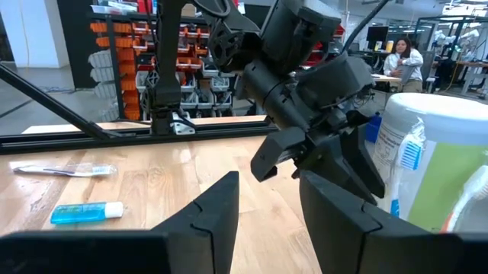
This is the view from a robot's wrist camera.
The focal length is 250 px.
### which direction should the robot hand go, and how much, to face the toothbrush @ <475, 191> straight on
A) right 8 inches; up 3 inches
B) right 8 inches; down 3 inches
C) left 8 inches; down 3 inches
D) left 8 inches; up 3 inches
B

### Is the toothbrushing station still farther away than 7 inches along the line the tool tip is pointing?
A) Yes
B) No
B

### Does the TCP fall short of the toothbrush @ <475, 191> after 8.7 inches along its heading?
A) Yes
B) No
B

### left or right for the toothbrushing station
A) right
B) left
A

